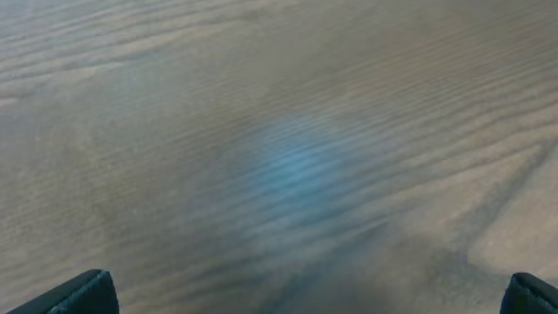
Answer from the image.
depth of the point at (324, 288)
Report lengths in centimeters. I'd say 19.6 centimeters.
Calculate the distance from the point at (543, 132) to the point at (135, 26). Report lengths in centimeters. My estimate is 28.1 centimeters.
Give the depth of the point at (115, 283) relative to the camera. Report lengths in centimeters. Depth: 20.8 centimeters.
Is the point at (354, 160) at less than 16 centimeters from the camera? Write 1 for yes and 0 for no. 0
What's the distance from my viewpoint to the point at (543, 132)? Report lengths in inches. It's roughly 9.0 inches from the lens.
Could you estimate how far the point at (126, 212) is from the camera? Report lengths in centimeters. Looks like 22.9 centimeters.
